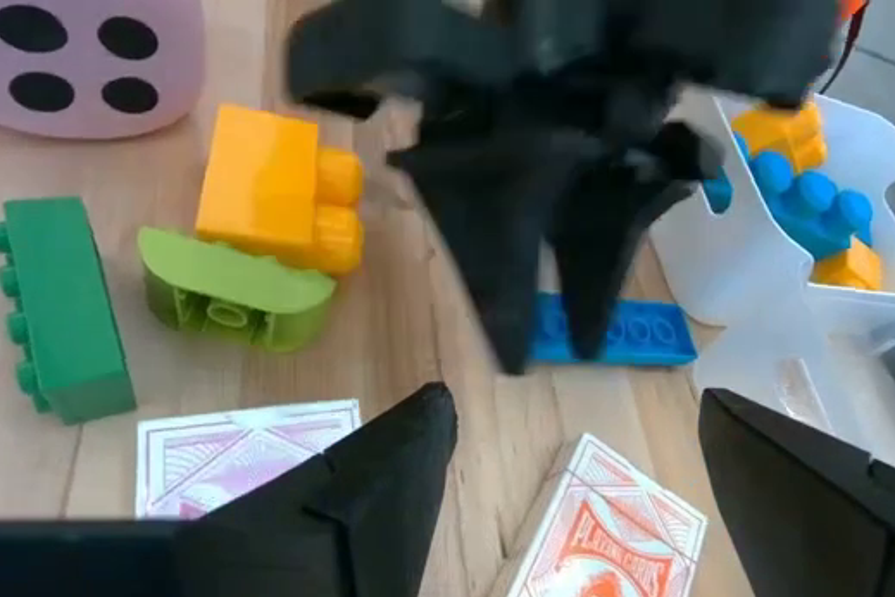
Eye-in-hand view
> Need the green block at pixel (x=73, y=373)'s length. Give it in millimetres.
69
